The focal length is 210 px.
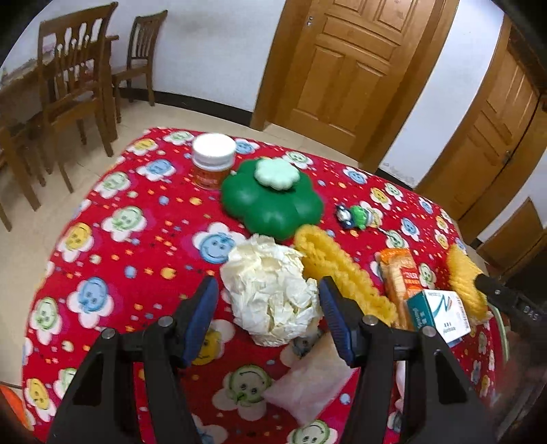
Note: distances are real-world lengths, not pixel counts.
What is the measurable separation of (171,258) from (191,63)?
170.4 cm

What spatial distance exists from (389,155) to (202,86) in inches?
57.74

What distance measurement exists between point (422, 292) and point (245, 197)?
6.34 inches

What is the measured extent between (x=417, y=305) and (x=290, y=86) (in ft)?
5.324

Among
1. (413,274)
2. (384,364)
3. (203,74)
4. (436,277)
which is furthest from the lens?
(203,74)

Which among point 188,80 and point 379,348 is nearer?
point 379,348

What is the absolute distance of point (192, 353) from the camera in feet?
0.203

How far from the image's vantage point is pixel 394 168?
4.230 ft

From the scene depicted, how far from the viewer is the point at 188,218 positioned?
16.8 centimetres

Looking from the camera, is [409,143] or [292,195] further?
[409,143]

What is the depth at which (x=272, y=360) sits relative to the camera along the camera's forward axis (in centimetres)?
11.5

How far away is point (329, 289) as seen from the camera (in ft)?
0.305

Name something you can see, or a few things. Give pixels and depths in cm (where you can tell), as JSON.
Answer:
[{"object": "yellow foam net", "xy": [342, 273]}, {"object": "green flower-shaped container", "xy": [274, 202], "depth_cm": 17.0}, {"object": "red flowered tablecloth", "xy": [112, 260], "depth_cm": 12.5}, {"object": "crumpled cream paper ball", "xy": [272, 290], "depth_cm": 10.0}, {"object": "white-lidded jar", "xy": [214, 161], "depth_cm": 17.1}, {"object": "clear plastic bag", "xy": [311, 379]}]

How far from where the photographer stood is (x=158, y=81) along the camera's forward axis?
4.295 ft

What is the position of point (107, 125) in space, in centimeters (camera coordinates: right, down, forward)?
(-102.7, -63.0, 90.1)

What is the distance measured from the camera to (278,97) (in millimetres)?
1388

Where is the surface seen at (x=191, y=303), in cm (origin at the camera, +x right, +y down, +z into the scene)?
(-3.4, 3.3, 8.1)

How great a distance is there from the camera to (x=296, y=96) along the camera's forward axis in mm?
1355
